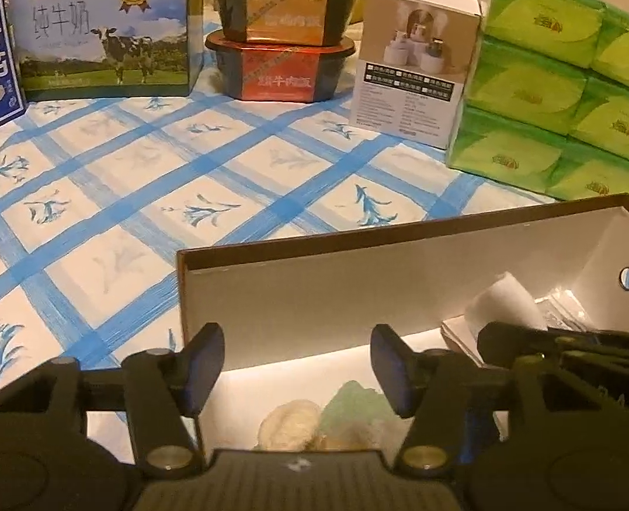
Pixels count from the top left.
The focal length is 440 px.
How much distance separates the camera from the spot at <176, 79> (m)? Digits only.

0.546

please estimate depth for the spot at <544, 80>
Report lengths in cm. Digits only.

40.1

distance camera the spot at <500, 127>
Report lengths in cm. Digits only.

44.8

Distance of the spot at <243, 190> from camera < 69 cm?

Yes.

